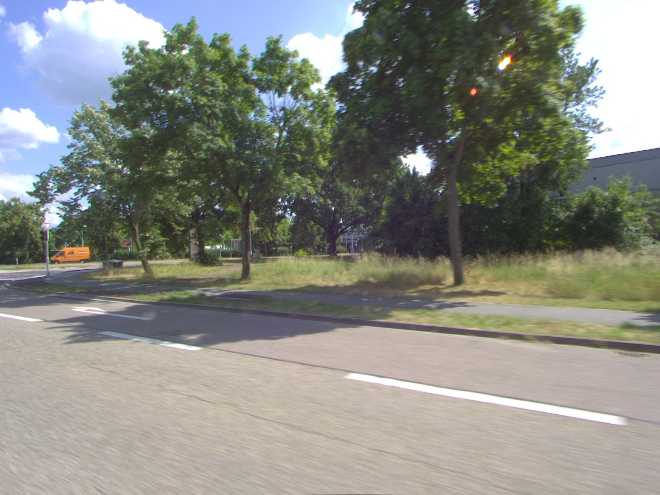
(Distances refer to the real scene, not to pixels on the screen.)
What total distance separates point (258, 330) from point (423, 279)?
953cm

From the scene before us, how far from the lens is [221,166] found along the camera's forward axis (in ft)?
58.2

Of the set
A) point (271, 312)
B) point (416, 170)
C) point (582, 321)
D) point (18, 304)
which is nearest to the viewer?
point (582, 321)

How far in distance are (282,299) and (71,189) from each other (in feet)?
56.9

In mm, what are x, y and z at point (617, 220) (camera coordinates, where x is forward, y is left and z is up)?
(24128, -17801, 1628)

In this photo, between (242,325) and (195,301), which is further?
(195,301)

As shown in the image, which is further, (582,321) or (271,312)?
(271,312)

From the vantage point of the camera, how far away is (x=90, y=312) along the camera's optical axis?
11527mm

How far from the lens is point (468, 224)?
1103 inches

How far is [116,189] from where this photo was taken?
2320cm

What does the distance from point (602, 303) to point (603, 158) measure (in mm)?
31200

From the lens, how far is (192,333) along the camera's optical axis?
8.29 meters

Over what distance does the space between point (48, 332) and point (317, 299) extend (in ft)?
22.2

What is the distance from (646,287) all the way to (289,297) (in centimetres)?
1056

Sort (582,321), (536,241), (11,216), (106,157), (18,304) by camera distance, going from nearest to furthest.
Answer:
1. (582,321)
2. (18,304)
3. (106,157)
4. (536,241)
5. (11,216)

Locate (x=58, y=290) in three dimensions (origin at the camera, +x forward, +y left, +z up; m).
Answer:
(17.49, 11.24, -1.72)

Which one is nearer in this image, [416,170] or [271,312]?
[271,312]

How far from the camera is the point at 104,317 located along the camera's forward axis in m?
10.7

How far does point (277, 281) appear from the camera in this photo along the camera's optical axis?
1807cm

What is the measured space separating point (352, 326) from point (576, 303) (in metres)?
6.10

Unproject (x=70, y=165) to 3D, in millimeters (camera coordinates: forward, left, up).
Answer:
(22697, 13913, 4248)

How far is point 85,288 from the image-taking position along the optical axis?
18615mm

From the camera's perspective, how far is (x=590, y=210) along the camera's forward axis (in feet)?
83.4
